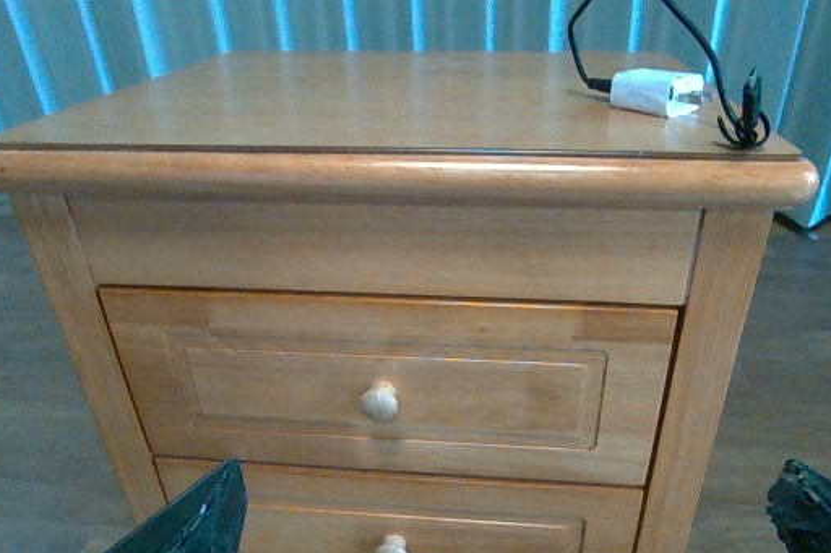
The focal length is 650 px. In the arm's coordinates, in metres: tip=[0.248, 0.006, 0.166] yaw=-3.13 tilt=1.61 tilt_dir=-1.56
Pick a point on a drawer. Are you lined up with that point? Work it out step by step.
Drawer: pixel (388, 390)
Where the gripper would land, going straight down: below the image
Error right in the image ≈ -0.052 m
Error up in the image ≈ 0.281 m
Image right, in the arm's axes = (cos(yaw), sin(yaw)) = (cos(-3.13), sin(-3.13)) = (-1.000, -0.012)
Image up, in the arm's axes = (-sin(yaw), cos(yaw)) = (0.012, -1.000)
Move = error right × image right + error up × image up = -0.052 × (-1.000, -0.012) + 0.281 × (0.012, -1.000) = (0.055, -0.280) m
Target = tip + move = (0.248, 0.006) + (0.055, -0.280) = (0.303, -0.274) m
Length of the move = √(0.055² + (-0.280)²) = 0.285 m
Lined up (within 0.02 m)? 0.285 ≥ 0.02, so no
